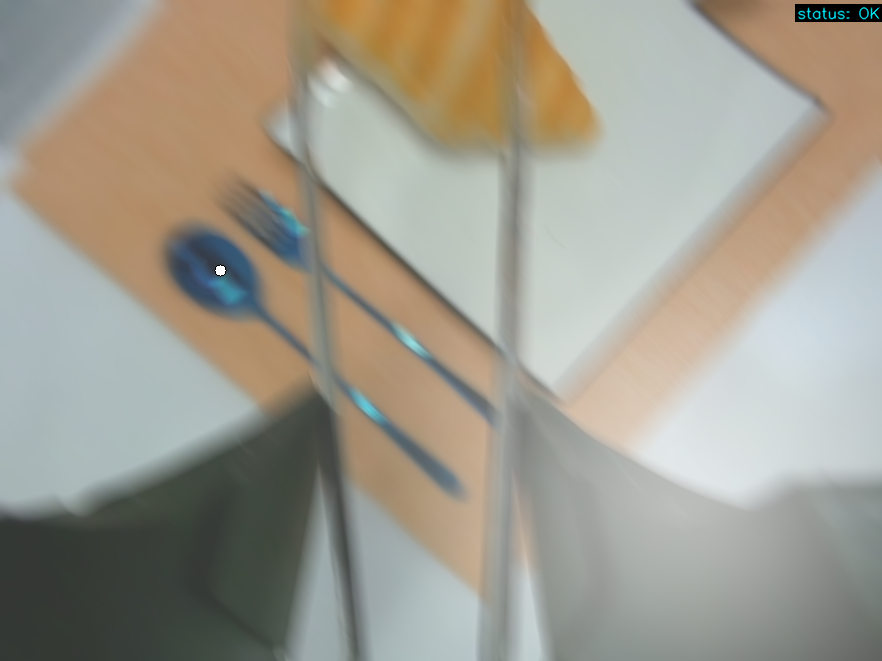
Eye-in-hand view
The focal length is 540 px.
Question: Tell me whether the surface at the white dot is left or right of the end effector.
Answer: To center on the surface at the white dot, the arm must translate left.

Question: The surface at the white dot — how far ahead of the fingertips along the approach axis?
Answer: Along the tool axis, the surface at the white dot sits beyond the tool tip by 14.7 centimeters.

